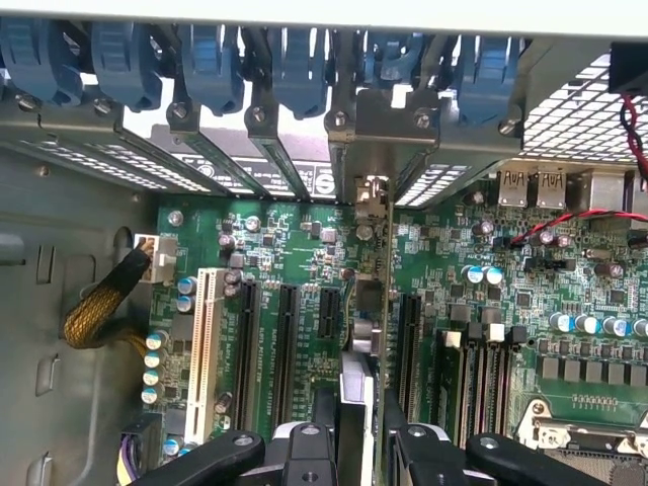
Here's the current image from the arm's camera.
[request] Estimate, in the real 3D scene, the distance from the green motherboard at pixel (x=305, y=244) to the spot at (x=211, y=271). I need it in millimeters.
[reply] Best guess: 50 millimeters.
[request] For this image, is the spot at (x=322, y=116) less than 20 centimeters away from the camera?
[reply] yes
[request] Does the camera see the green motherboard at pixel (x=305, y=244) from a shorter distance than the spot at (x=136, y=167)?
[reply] no
